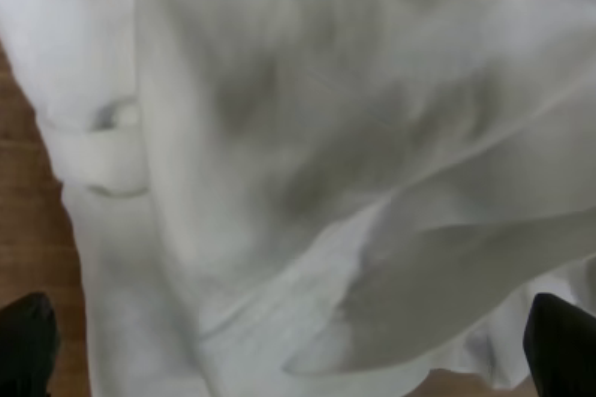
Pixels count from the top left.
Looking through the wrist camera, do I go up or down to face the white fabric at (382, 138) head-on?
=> up
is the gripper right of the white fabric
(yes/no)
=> no
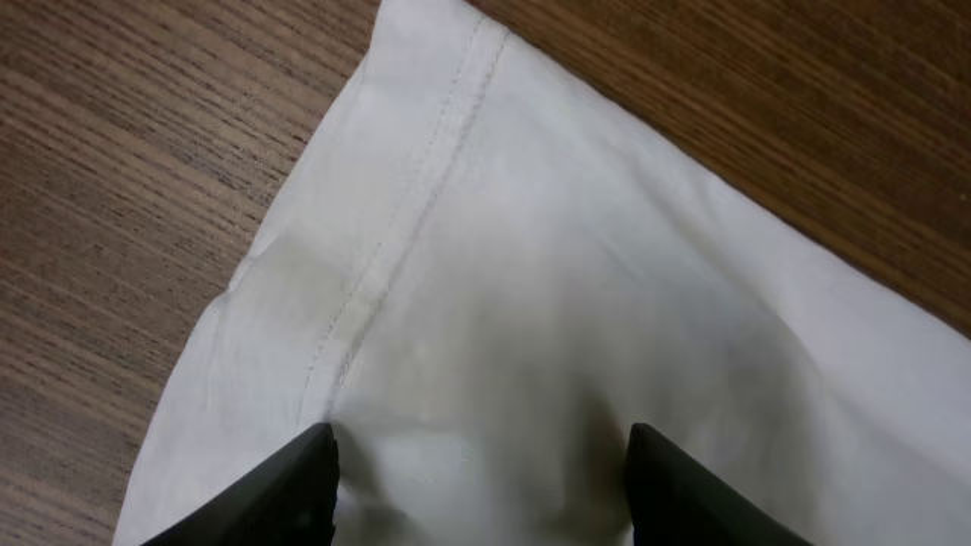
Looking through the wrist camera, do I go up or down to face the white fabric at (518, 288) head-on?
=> up
